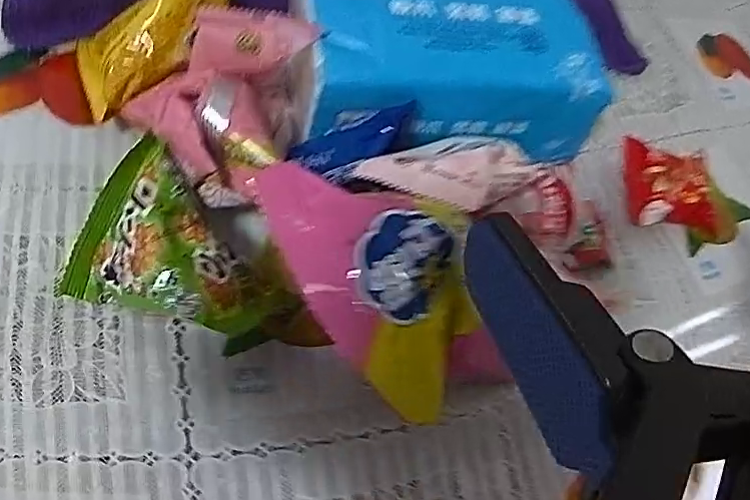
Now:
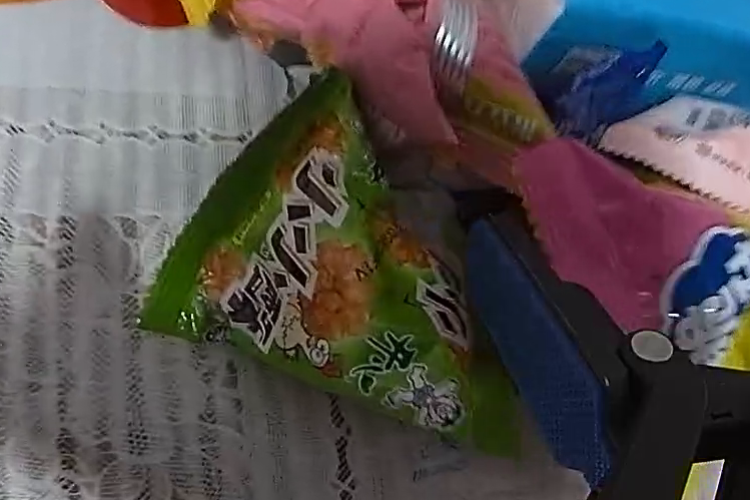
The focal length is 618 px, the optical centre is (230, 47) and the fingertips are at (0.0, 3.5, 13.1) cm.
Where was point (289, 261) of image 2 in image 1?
[124, 239]
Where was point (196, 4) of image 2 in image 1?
[99, 109]
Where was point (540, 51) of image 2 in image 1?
[319, 116]
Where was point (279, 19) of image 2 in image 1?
[136, 112]
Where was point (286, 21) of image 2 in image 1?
[138, 113]
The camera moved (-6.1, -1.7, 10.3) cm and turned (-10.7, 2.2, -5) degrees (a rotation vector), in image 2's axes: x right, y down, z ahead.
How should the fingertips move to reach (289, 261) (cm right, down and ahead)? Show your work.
Same point in image 1: (124, 239)
Lens distortion: small
Without the rotation = (124, 239) rotated by (10.7, -2.2, 5) degrees = (93, 109)
Parallax in x = 93 - 289 = -196 px
Pixels from centre = 93 - 230 = -137 px
Depth = (focal length · move right - pixels from centre · move ahead) / parallax = (618 · (-6.1) - (-137) · 10.3) / (-196) = (-3769.8 - (-1411.1)) / (-196) = -2358.7 / (-196) = 12.0 cm
Right of the camera ≈ 1.2 cm
Down from the camera ≈ 4.4 cm
Offset = (right, down, depth) - fingertips = (1.2, 4.4, 12.0) - (0.0, 3.5, 13.1) = (1.2, 0.9, -1.1) cm
Between the fingers? yes
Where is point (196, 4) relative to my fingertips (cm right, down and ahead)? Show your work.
Same point in image 1: (99, 109)
Lens distortion: small
Without the rotation = (99, 109) rotated by (10.7, -2.2, 5) degrees = (74, -19)
Parallax in x = 74 - 196 = -122 px
Pixels from centre = 74 - 230 = -156 px
Depth = (focal length · move right - pixels from centre · move ahead) / parallax = (618 · (-6.1) - (-156) · 10.3) / (-122) = (-3769.8 - (-1606.8)) / (-122) = -2163 / (-122) = 17.7 cm
Right of the camera = (x - centre x) · depth / focal length = (196 - 230) · 17.7 / 618 = -1.0 cm
Down from the camera = (y - centre y) · depth / focal length = (4 - 47) · 17.7 / 618 = -1.2 cm
Offset = (right, down, depth) - fingertips = (-1.0, -1.2, 17.7) - (0.0, 3.5, 13.1) = (-1.0, -4.7, 4.6) cm
Between the fingers? no
